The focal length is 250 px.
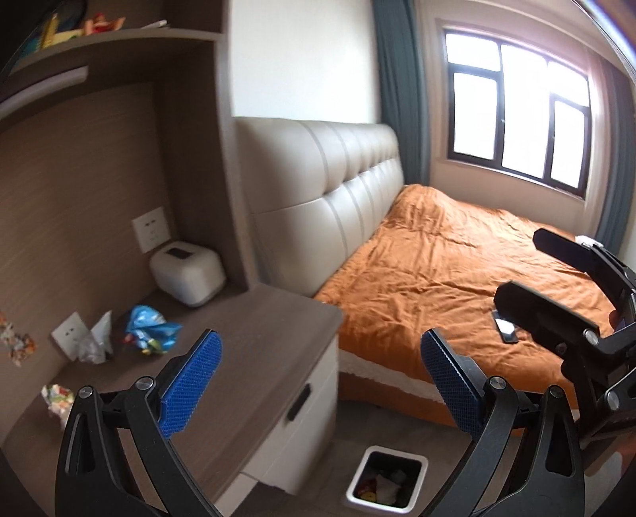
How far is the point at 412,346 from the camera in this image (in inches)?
26.34

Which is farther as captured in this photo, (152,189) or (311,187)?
(311,187)

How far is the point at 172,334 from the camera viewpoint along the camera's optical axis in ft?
1.135

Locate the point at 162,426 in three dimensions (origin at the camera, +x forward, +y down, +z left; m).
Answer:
(0.054, 0.051, 0.050)

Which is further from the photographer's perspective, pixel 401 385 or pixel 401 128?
pixel 401 128

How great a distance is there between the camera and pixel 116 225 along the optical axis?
0.378 meters

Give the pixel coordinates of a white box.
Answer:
(187, 275)

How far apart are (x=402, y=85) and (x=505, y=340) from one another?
6.630ft

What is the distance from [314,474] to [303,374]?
780 mm

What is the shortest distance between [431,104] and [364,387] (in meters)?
2.199

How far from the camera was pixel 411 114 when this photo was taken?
168.9 cm

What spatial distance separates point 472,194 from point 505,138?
2.255ft

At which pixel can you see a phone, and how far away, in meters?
(505, 328), 0.665 meters

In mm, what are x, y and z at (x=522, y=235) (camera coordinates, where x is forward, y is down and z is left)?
(1253, -216, -1422)

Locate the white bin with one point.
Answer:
[387, 483]

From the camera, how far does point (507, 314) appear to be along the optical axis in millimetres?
78

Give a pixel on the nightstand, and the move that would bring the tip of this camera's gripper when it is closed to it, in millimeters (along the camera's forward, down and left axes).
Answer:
(262, 318), offset (297, 59, 100)

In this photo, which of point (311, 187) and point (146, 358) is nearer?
point (146, 358)

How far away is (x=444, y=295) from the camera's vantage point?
0.844m

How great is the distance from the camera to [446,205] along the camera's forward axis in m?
1.522

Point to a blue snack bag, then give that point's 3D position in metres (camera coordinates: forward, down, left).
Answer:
[149,330], at (0.317, 0.103, 0.272)

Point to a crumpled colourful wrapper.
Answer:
[57,398]

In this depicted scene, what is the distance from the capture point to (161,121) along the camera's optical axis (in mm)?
379
